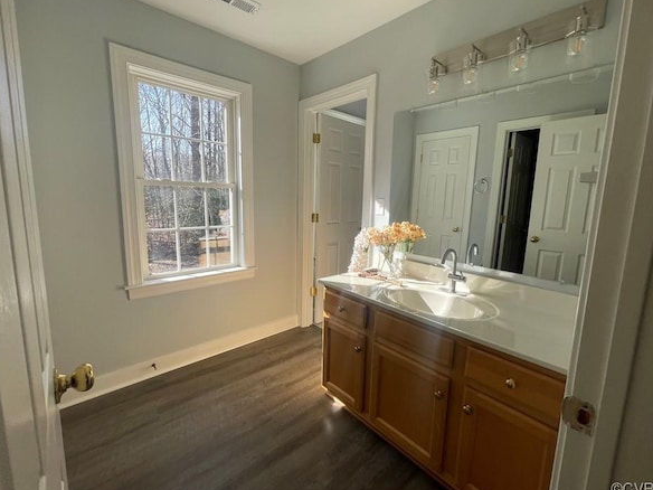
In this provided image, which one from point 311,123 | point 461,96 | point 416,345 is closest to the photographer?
point 416,345

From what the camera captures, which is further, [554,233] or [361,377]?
[361,377]

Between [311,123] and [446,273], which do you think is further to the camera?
[311,123]

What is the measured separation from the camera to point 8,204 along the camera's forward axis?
416mm

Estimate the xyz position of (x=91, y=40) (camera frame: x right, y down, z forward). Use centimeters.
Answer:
(-138, -120, 172)

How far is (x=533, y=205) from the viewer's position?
147 cm

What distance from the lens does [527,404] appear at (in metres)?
1.07

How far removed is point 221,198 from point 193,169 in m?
0.30

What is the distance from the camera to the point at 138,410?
1.91 metres

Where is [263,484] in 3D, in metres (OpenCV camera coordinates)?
(-0.30, 1.13, 1.44)

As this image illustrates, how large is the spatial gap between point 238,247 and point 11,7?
2132 mm

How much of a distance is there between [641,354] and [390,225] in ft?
5.15

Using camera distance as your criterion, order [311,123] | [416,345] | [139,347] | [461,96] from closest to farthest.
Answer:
1. [416,345]
2. [461,96]
3. [139,347]
4. [311,123]

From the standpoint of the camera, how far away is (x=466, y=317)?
151 centimetres

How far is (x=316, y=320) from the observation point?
10.4ft

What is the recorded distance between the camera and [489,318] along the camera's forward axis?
1.34 meters

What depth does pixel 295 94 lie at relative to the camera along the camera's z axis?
2697 mm

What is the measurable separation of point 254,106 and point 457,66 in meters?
1.58

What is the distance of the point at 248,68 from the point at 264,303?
2031 mm

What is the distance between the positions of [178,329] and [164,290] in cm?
35

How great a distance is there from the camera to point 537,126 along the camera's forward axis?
1434 mm

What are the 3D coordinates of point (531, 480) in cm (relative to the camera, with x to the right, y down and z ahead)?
(74, 85, 109)

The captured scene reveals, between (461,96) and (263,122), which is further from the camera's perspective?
(263,122)
